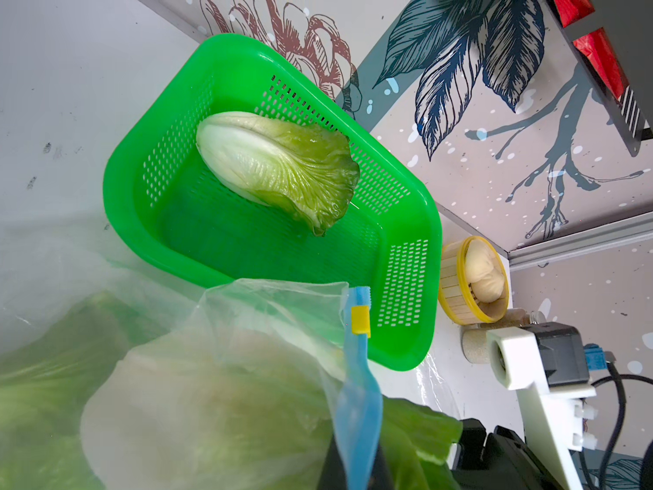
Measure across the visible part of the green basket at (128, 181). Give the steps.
Real size ≈ 38.0 cm
Edge pixels: (150, 107), (432, 338)
Apparent size = √((432 - 150)² + (338 - 107)²) = 365 px
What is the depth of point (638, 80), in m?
0.26
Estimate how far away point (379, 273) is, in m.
0.49
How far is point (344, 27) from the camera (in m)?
0.41
